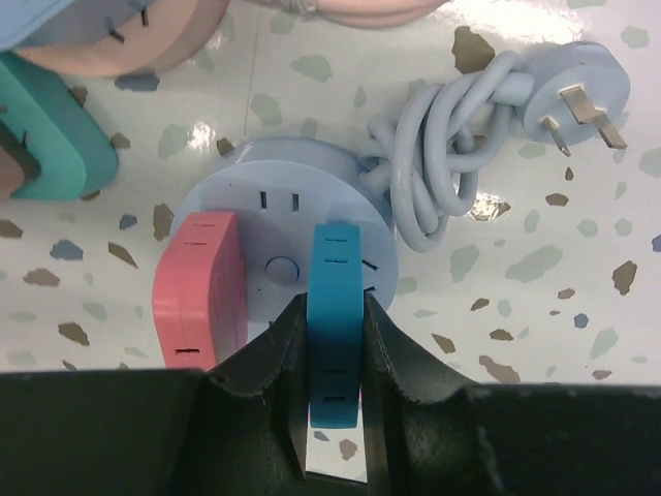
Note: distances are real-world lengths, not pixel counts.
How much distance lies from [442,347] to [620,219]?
0.109 meters

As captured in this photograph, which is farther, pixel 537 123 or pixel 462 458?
pixel 537 123

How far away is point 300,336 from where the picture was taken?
0.333ft

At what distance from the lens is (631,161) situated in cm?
17.7

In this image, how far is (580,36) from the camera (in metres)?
0.157

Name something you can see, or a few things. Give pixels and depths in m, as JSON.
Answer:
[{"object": "round pale-blue socket", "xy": [277, 217], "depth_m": 0.157}, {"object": "blue plug", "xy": [336, 310], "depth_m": 0.113}, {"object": "pink plug", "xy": [196, 289], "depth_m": 0.115}]

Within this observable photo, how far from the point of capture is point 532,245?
198mm

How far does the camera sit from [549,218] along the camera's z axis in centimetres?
19.1

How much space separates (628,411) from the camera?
32 mm

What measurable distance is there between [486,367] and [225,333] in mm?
162

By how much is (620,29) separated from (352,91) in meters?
0.105

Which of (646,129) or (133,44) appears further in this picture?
(646,129)

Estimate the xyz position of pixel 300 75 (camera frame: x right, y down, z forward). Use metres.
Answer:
(-0.016, -0.074, 0.169)

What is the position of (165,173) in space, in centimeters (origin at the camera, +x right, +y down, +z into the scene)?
(-8.2, -3.8, 19.1)

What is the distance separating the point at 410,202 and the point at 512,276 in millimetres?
98

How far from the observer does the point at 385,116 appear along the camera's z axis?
174 millimetres

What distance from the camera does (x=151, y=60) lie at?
0.144 meters

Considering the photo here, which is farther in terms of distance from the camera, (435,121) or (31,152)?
(31,152)
